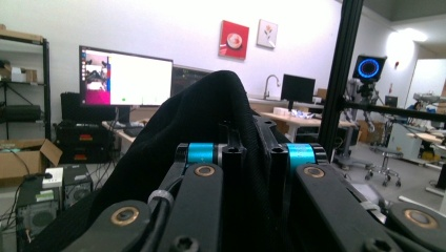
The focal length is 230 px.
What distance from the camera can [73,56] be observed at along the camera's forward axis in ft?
7.848

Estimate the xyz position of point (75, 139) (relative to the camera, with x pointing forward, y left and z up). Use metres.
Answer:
(2.367, 1.545, -0.150)

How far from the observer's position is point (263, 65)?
3642 mm

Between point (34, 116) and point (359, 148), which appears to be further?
point (359, 148)

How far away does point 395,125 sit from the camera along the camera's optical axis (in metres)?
4.422

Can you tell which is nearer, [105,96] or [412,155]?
[105,96]

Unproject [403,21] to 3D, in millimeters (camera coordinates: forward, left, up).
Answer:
(4998, -3974, 2305)

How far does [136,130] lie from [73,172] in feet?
1.626

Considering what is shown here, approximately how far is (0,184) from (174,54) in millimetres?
2106

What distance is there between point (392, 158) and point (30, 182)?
5.175m

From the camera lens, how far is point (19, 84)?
2244mm

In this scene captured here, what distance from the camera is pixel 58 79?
236.9 cm

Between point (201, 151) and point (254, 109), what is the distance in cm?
321.0

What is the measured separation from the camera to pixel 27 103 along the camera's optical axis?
2304 millimetres

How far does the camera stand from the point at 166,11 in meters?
2.768

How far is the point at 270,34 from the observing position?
3.593 metres
